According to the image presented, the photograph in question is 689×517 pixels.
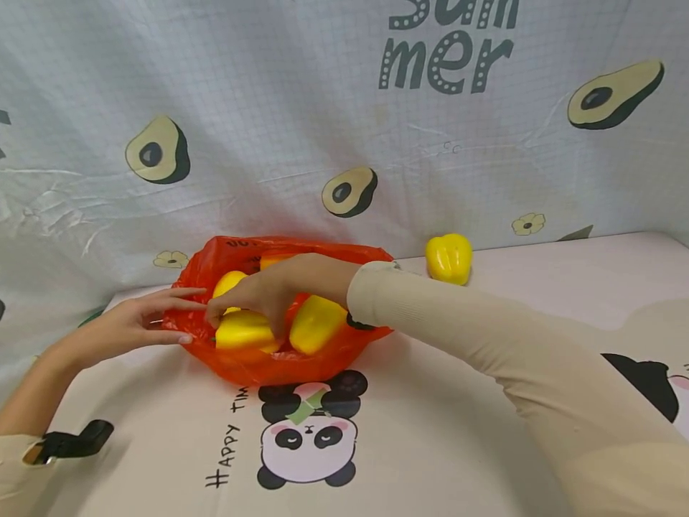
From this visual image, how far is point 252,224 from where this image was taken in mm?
570

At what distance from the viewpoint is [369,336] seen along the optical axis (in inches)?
15.54

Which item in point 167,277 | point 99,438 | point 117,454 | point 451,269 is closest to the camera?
point 99,438

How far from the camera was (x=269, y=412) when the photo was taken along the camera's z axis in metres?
0.417

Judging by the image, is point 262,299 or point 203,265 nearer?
point 262,299

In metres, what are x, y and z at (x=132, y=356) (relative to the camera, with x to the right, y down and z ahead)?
(-0.308, 0.158, 0.499)

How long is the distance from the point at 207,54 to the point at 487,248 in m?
0.515

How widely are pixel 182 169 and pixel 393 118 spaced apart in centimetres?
30.5

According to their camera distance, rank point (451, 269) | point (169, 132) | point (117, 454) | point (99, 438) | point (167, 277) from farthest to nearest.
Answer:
point (167, 277) > point (451, 269) > point (169, 132) > point (117, 454) > point (99, 438)

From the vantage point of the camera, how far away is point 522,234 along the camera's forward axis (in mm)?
588

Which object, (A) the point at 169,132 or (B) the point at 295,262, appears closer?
(B) the point at 295,262

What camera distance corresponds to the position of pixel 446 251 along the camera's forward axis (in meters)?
0.531

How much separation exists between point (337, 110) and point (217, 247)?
0.264 metres

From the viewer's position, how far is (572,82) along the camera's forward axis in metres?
0.446

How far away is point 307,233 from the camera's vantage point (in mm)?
578

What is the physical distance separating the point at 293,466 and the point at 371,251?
0.286m

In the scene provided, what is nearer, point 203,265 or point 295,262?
point 295,262

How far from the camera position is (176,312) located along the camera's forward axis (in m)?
0.448

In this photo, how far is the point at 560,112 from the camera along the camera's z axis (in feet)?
1.517

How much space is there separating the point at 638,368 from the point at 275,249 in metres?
0.503

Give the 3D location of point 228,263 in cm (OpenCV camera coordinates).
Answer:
(-18.8, 0.9, 55.7)

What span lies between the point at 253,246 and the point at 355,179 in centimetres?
19.9

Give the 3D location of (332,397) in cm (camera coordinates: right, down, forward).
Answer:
(-1.5, 19.0, 42.4)
